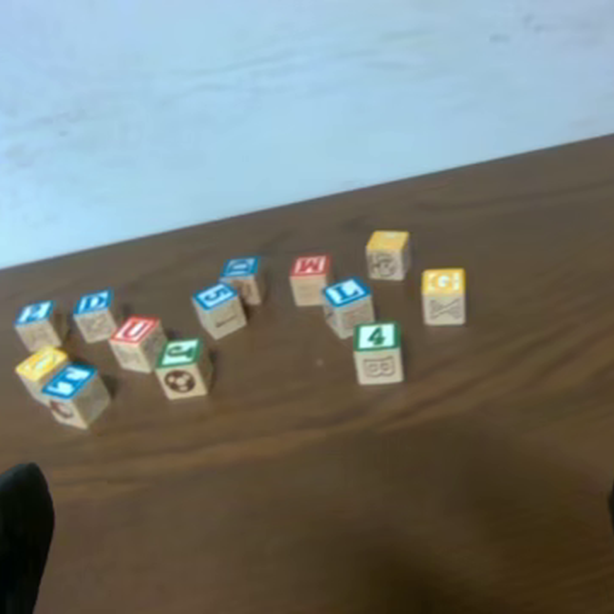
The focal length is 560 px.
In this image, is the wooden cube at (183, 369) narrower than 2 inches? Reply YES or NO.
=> YES
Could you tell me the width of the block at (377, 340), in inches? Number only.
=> 1.1
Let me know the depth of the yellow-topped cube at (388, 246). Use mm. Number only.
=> 461
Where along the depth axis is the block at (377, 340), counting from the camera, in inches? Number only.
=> 14.4
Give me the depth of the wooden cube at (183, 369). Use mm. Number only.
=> 382
